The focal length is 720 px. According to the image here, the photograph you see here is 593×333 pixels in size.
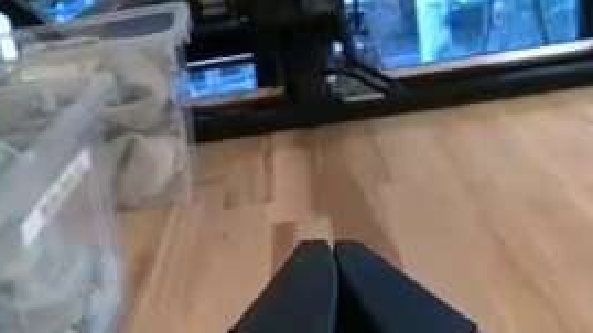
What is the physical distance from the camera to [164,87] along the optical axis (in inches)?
22.79

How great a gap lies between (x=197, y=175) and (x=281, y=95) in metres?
0.183

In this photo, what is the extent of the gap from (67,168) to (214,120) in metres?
0.408

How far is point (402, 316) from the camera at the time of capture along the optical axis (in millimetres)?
79

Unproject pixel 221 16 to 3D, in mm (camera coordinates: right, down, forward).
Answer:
(-63, -126, 594)

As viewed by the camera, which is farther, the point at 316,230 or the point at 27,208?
the point at 316,230

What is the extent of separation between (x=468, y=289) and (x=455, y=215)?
0.339 ft

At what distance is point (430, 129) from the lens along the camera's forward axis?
712mm

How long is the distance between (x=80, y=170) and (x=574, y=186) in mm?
362

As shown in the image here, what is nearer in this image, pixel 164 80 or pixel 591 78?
pixel 164 80

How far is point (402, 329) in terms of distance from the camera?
7.6 cm

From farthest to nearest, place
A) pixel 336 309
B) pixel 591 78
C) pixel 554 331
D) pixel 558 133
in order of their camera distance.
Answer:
pixel 591 78 → pixel 558 133 → pixel 554 331 → pixel 336 309

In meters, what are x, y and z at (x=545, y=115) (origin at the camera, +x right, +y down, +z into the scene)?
(0.240, -0.049, 0.697)

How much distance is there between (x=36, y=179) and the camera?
0.326 meters

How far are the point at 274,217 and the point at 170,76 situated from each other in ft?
0.466

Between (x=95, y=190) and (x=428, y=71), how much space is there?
0.500m

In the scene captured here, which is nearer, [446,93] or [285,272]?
[285,272]

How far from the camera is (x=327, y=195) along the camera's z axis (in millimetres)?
599

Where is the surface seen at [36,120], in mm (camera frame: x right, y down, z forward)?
(-166, -30, 448)

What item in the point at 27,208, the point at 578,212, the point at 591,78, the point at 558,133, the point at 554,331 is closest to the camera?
the point at 27,208

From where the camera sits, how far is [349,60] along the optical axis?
0.807 meters

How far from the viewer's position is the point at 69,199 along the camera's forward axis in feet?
1.247

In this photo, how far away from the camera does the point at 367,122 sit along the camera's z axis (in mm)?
755
